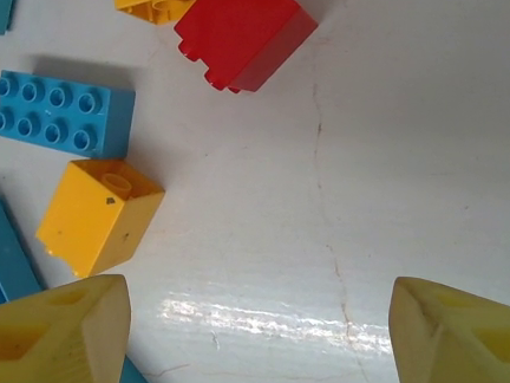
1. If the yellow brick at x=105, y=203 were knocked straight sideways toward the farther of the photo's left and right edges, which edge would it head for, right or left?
right
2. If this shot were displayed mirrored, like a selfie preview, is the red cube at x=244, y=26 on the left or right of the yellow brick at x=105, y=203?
left
